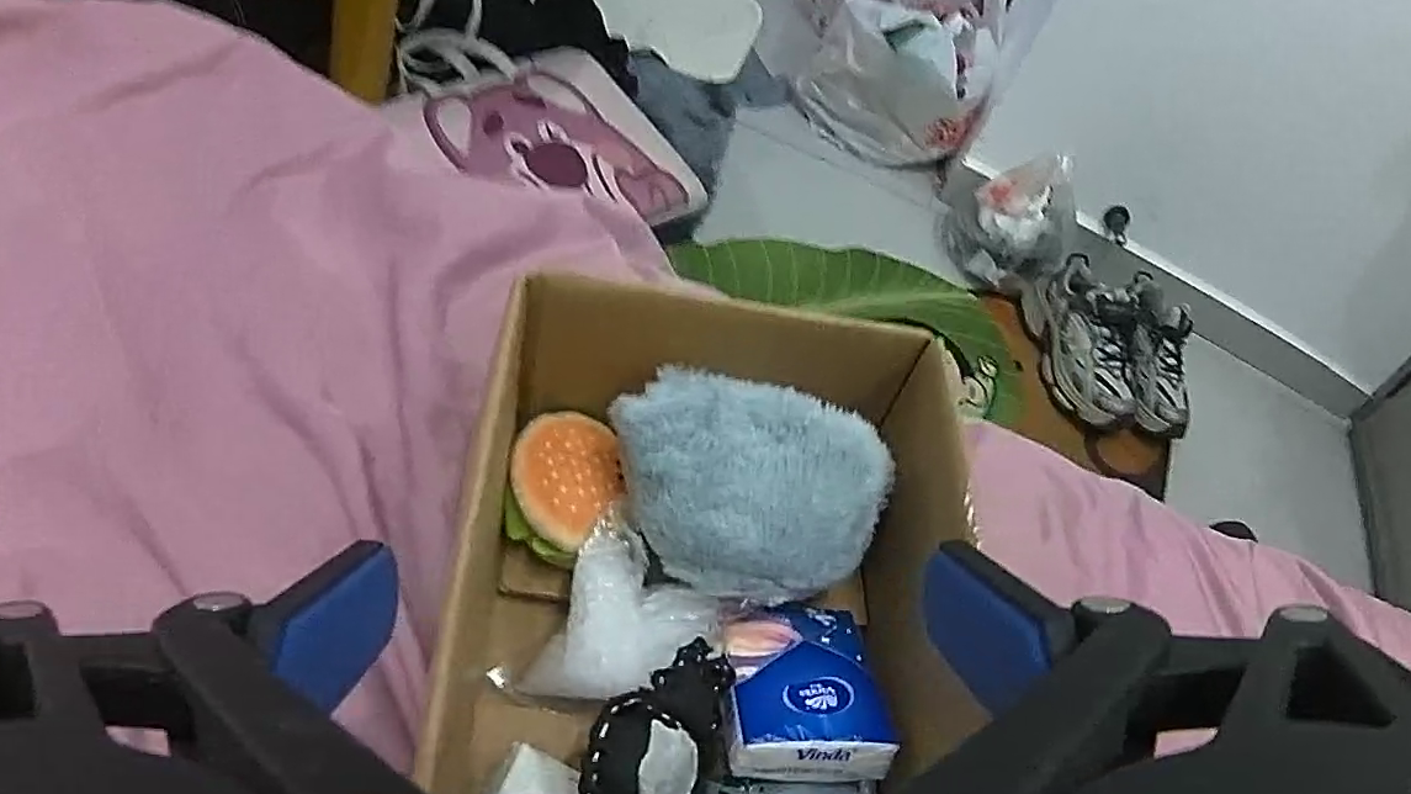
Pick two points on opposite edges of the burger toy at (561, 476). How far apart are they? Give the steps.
Physical size ~ 5.7 cm
Edge pixels: (517, 544), (599, 420)
Size in the image = sqrt((599 - 517)**2 + (544 - 420)**2) = 149 px
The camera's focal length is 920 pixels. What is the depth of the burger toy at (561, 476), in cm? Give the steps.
Distance from the camera = focal length * physical size / size in the image = 920 * 5.7 / 149 = 35.2 cm
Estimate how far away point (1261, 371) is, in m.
1.35
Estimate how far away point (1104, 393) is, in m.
1.10
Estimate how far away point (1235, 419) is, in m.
1.26
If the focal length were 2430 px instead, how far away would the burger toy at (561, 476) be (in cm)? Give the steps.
Distance from the camera = focal length * physical size / size in the image = 2430 * 5.7 / 149 = 93.0 cm
